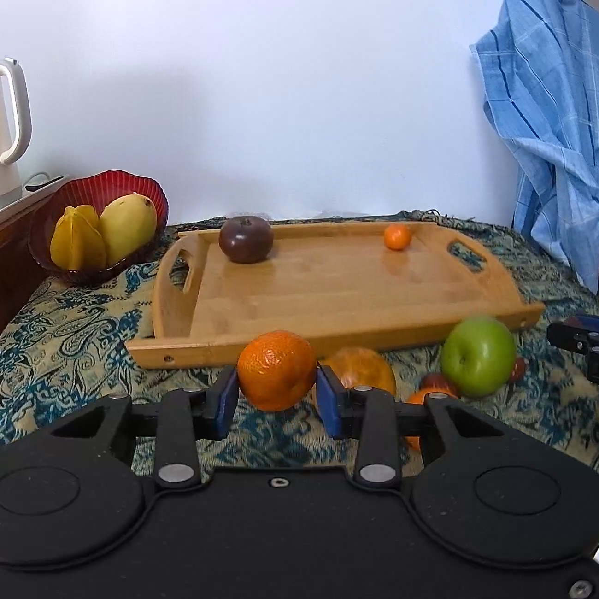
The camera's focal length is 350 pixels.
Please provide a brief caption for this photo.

Gripper and assorted fruit near a tray

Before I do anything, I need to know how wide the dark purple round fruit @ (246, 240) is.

6.4 cm.

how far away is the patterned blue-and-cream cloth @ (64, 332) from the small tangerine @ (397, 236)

40.6 cm.

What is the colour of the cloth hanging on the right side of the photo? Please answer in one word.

Blue

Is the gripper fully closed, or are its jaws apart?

The gripper's jaws are apart, with an orange fruit held between them.

